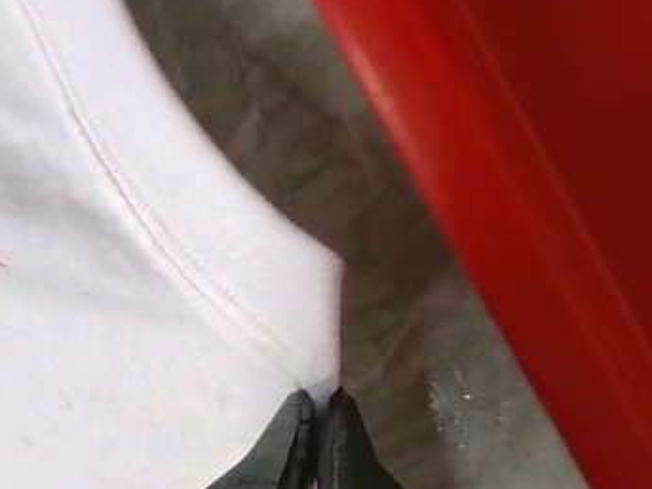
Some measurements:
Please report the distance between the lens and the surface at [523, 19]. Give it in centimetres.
18.1 cm.
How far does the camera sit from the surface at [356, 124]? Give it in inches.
7.7 in.
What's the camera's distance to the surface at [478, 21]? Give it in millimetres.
183 mm.
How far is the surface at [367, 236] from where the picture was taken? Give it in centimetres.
20.2 cm.
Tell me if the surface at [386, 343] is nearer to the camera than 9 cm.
No.
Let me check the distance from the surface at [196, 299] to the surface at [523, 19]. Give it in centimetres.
10.7 cm.
